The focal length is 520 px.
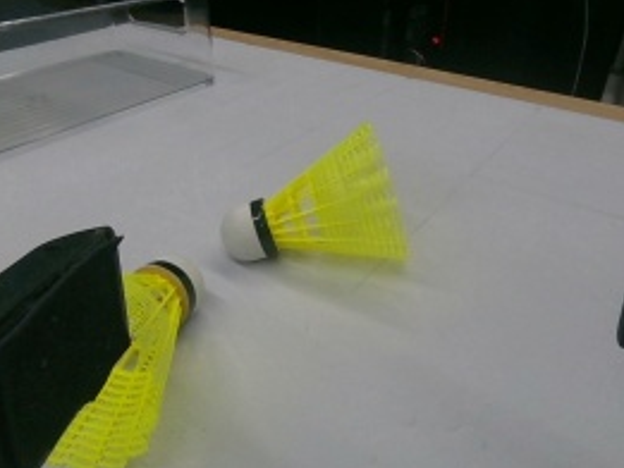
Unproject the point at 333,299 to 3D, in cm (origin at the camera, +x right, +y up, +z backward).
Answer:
(0.9, -2.8, -22.2)

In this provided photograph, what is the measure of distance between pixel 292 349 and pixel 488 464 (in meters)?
0.078

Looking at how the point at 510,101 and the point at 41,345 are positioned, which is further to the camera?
the point at 510,101

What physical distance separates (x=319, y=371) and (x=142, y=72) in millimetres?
312

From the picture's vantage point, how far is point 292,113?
396mm

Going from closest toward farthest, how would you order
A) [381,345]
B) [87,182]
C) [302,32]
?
1. [381,345]
2. [87,182]
3. [302,32]

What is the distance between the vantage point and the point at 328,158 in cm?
22.8

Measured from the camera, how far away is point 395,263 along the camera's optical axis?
9.54 inches

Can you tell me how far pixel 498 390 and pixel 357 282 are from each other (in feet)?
0.246

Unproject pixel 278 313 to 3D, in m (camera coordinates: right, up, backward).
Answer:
(-0.014, -0.033, -0.215)

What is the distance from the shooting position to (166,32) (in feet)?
1.324

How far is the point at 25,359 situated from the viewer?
63 millimetres

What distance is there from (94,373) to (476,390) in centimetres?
14.2

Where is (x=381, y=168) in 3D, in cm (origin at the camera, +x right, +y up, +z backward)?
(2.8, 2.6, -20.6)

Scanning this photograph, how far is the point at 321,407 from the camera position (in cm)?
17.7

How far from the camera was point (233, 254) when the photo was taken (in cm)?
23.7

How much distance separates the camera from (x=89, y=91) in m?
0.377

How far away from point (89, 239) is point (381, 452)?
0.120 meters

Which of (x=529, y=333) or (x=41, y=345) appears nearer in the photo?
(x=41, y=345)

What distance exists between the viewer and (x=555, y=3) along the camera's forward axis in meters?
1.350

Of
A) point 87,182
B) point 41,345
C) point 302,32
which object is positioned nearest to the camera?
point 41,345

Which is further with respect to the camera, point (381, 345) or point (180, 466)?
point (381, 345)

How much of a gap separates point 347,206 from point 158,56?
0.881ft
